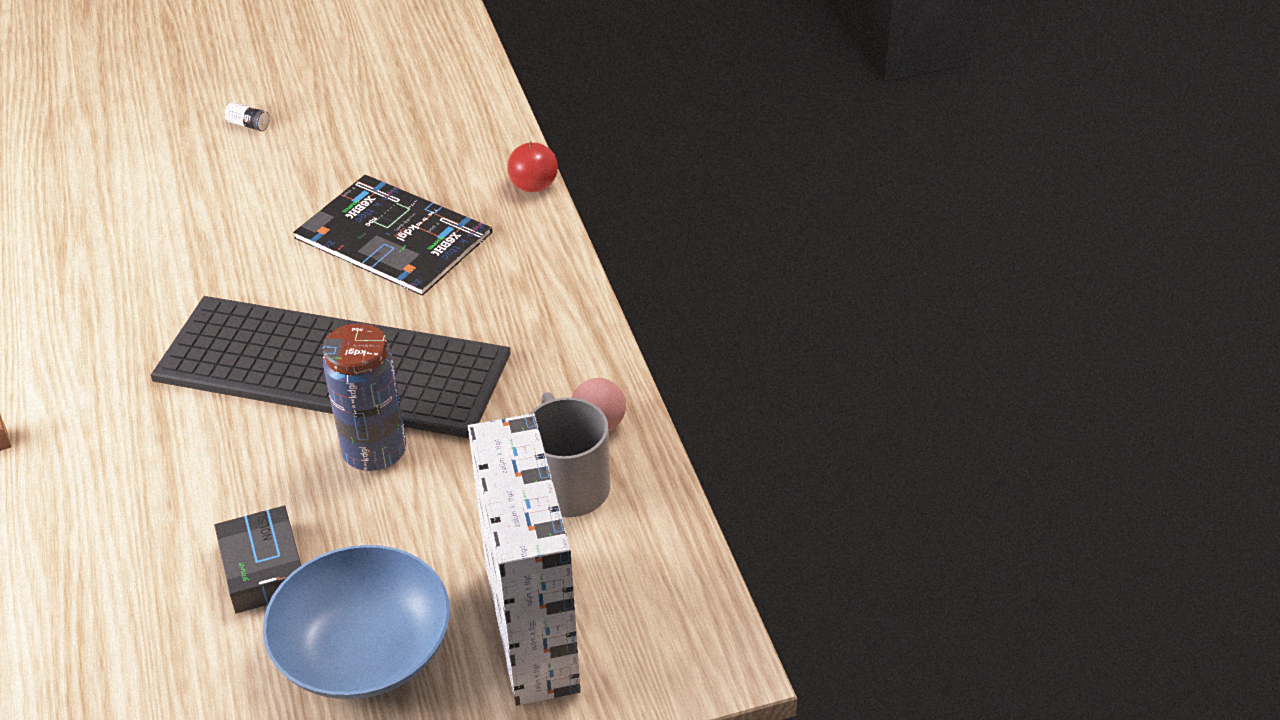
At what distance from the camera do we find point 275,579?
150.4 cm

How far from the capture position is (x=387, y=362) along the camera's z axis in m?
1.563

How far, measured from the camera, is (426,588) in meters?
1.499

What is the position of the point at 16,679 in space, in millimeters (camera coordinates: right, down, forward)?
(-559, 287, 1464)

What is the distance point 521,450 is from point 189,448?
1.495ft

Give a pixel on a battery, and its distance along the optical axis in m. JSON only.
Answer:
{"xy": [247, 116], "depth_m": 2.048}

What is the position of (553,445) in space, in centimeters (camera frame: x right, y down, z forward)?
(-8.6, 8.5, 162.9)

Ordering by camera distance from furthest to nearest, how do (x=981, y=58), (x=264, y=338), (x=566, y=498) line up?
(x=981, y=58) > (x=264, y=338) > (x=566, y=498)

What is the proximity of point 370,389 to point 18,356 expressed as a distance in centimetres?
46.8

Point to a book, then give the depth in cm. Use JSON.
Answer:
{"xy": [393, 234], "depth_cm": 189.4}

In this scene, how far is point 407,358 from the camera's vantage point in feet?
5.699

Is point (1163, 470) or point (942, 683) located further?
point (1163, 470)

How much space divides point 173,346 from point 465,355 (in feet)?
1.041

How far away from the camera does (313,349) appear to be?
1.745 m

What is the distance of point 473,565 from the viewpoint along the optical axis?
5.086 ft

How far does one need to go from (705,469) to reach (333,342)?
3.497 ft

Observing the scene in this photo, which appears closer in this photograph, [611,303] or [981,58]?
[611,303]

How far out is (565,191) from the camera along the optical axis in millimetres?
1963

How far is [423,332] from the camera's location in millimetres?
1766
